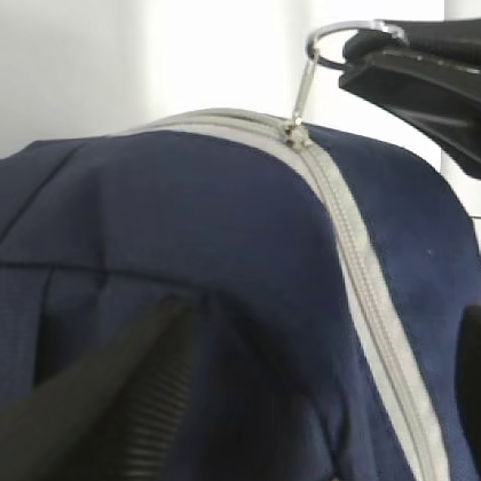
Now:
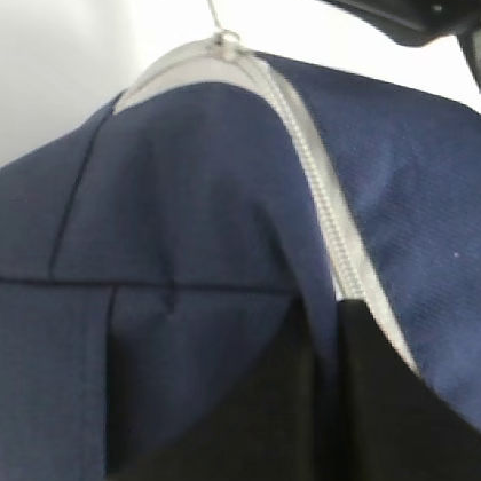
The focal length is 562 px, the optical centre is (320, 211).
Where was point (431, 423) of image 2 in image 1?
on the gripper
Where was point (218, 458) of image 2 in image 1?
on the gripper
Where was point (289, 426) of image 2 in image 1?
on the gripper
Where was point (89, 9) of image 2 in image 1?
[113, 17]
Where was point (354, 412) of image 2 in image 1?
on the gripper
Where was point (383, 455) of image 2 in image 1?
on the gripper
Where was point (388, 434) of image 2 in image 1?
on the gripper
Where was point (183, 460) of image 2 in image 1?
on the gripper
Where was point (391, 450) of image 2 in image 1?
on the gripper
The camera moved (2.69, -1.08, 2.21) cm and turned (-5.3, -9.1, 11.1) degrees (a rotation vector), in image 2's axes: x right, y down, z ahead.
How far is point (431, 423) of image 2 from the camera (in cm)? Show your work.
Match in image 1: it moves with the camera, so can't triangulate
Depth by eye ≈ 7.3 cm
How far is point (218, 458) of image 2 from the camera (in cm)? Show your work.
Match in image 1: it moves with the camera, so can't triangulate
Depth by eye ≈ 6.2 cm
